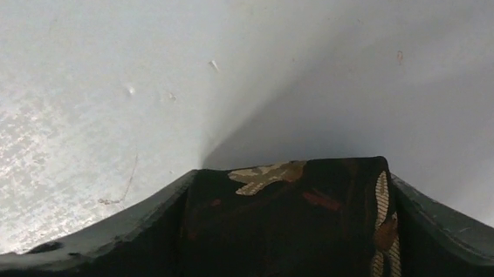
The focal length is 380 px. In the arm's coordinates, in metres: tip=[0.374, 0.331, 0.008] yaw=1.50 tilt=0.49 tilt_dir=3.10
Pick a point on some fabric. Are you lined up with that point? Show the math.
Fabric: at (291, 242)
Going straight down, the gripper lands at: (285, 175)
Gap right in the picture ≈ 0.002 m
Gap up in the picture ≈ 0.007 m (measured parallel to the ground, though from here the point appears below the landing spot)
Picture right, in the arm's axes = (cos(yaw), sin(yaw)) = (cos(1.50), sin(1.50)) = (0.071, 0.997)
Picture up, in the arm's axes = (-sin(yaw), cos(yaw)) = (-0.997, 0.071)
Move = gap right * picture right + gap up * picture up = 0.002 * (0.071, 0.997) + 0.007 * (-0.997, 0.071) = (-0.007, 0.002) m
New position = tip + move = (0.374, 0.331) + (-0.007, 0.002) = (0.367, 0.333) m
Length of the move = sqrt((-0.007)^2 + 0.002^2) = 0.007 m
Lined up (within 0.02 m)? 0.007 < 0.02, so yes
